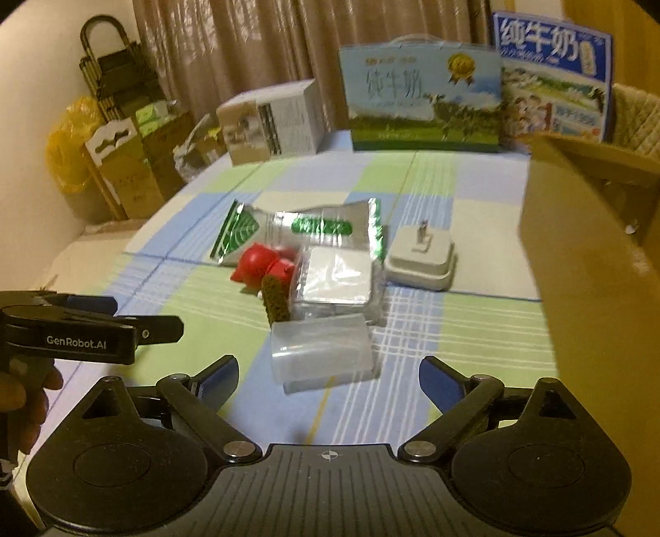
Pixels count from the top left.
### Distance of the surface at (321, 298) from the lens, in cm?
25.5 cm.

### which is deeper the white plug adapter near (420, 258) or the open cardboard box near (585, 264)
The white plug adapter.

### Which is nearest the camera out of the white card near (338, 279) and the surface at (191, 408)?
The surface at (191, 408).

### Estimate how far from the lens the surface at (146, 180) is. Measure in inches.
38.2 in.

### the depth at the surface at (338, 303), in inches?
9.9 in.

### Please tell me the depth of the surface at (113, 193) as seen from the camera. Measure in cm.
106.3 cm.

